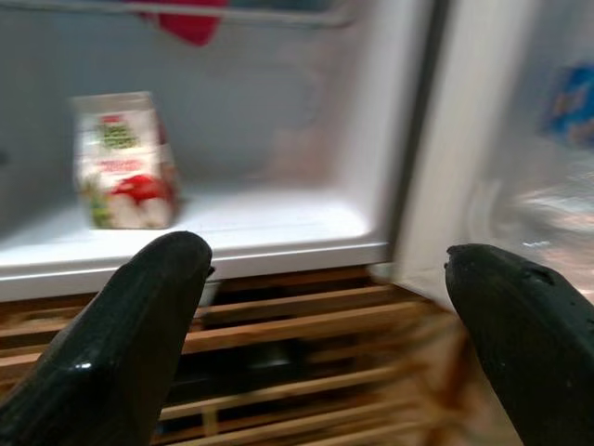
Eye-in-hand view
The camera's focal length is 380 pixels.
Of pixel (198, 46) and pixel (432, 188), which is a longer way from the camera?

pixel (198, 46)

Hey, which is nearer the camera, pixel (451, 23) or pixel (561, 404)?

pixel (561, 404)

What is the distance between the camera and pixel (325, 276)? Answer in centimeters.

36 cm

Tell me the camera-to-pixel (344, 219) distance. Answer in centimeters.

37 cm

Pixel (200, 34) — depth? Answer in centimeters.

37 cm

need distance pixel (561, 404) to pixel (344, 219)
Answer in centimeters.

31 cm

